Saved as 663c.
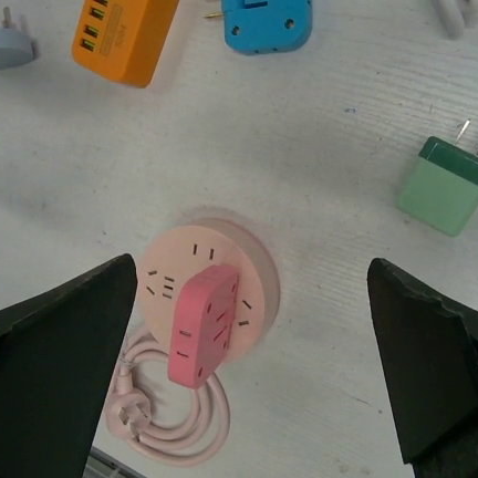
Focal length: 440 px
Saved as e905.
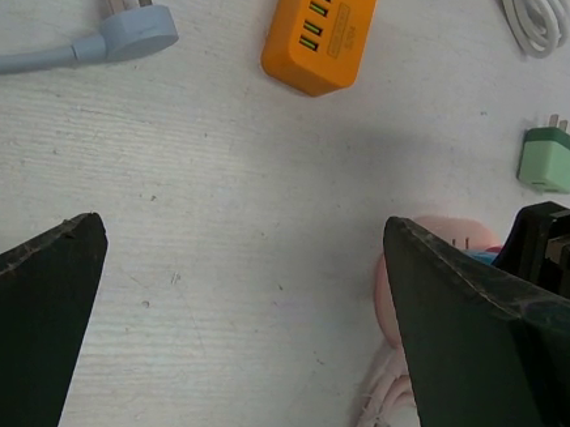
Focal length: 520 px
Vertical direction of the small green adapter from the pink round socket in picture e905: up
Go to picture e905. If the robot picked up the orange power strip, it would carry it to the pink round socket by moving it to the right in the frame.
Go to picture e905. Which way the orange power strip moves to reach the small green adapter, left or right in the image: right.
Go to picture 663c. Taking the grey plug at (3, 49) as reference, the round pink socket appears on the right side in the photo.
